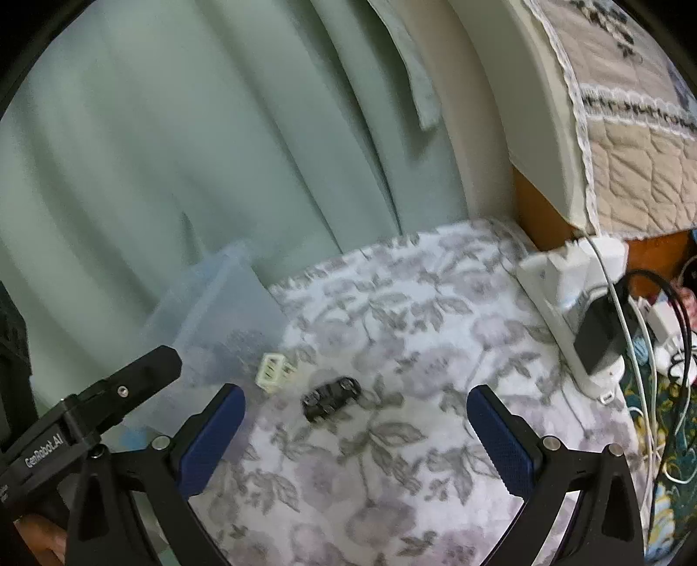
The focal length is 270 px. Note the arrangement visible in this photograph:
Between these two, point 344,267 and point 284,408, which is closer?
point 284,408

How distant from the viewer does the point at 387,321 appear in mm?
347

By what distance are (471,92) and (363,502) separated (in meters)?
0.494

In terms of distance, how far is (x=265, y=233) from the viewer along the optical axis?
1.470 feet

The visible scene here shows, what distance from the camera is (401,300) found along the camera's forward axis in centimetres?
36.1

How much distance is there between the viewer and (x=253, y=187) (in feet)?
1.267

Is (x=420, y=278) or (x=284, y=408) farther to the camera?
(x=420, y=278)

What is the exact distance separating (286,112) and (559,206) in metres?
0.350

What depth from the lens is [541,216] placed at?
26.7 cm

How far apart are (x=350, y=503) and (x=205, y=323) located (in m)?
0.243

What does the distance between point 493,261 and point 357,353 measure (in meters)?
0.226

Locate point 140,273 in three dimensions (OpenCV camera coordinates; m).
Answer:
(-0.441, -0.068, 0.423)

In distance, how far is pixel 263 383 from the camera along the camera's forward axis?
332 millimetres

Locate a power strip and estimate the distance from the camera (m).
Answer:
(566,314), 0.192 m

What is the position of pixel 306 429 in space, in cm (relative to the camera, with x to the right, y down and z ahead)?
(-5.2, 14.3, 28.1)

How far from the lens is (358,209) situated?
0.409m

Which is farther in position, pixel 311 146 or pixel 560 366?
pixel 311 146

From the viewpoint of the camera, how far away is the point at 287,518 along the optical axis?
20.5cm
